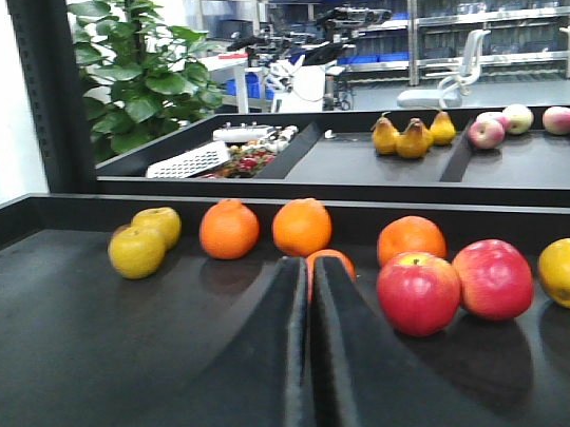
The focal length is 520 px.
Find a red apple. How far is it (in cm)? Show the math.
Location: (559, 119)
Endpoints: (559, 107), (559, 134)
Apparent size = 134 - 107 = 27 px
Actual size ~ 7.3 cm
Distance from the camera = focal length * actual size / apparent size = 520 * 7.3 / 27 = 140.6 cm
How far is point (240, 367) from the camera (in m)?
0.073
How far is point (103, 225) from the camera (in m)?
1.005
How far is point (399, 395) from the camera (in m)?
0.067
